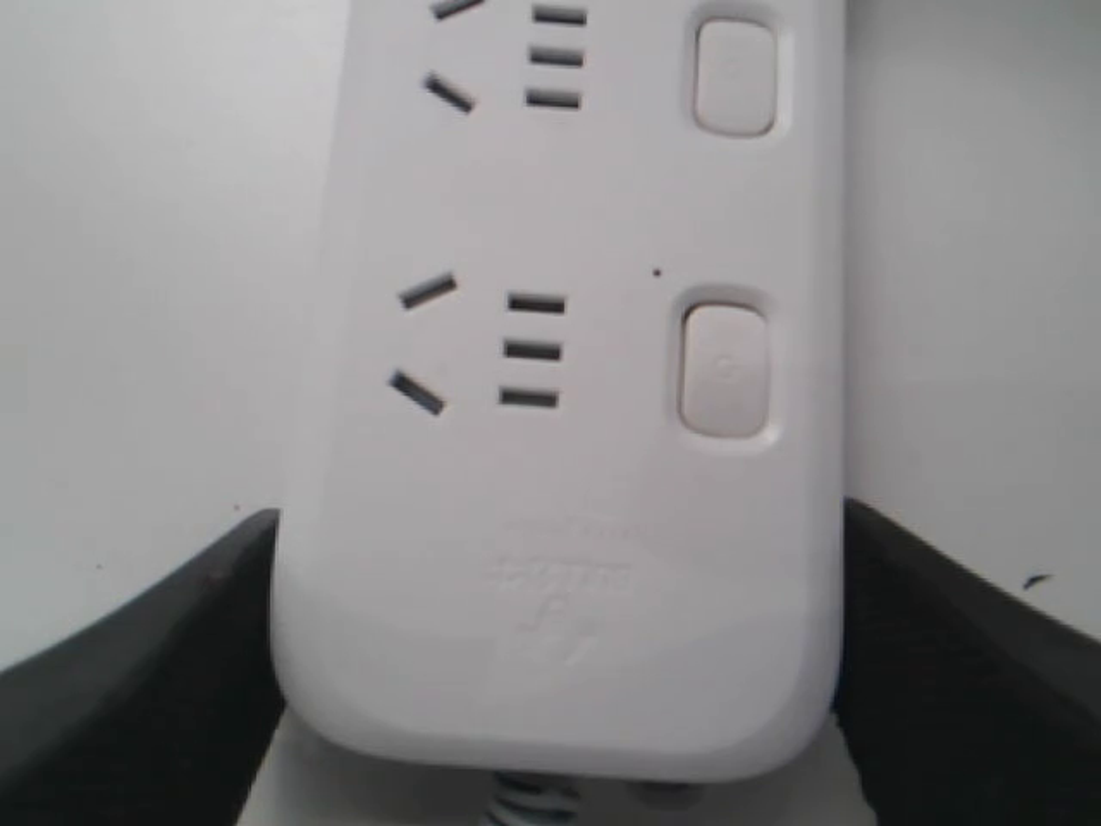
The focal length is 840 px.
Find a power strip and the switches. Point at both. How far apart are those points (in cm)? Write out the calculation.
Power strip: at (568, 517), depth ≈ 10.4 cm
Switches: at (725, 367), depth ≈ 10.9 cm
Difference across the image ≈ 2.7 cm
Depth difference = 10.9 - 10.4 = 0.5 cm
Distance = √(difference across the image² + depth difference²) = √(2.7² + 0.5²) = 2.7 cm
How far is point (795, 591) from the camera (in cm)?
10.4
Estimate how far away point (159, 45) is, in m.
0.15
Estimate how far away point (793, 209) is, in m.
0.12
